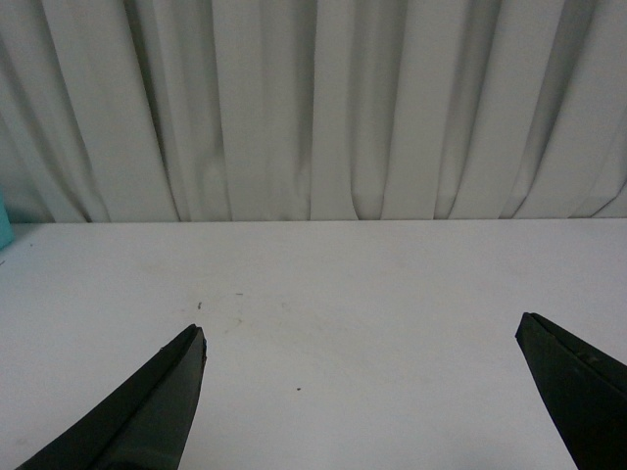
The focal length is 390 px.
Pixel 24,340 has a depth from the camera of 0.448m.
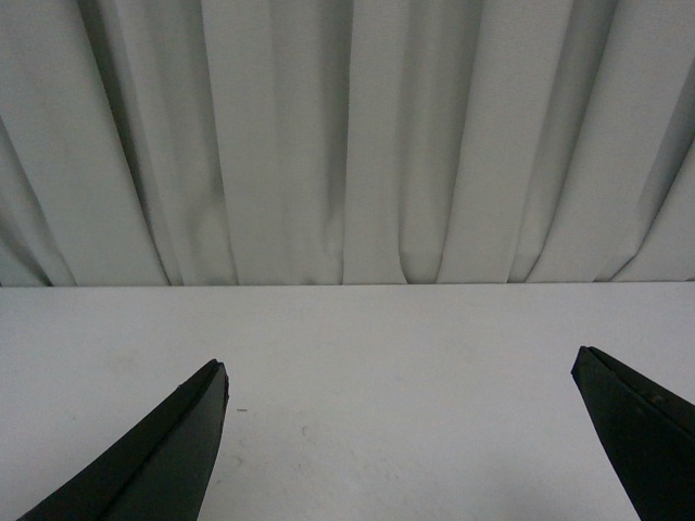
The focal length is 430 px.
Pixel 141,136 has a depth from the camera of 0.459m.
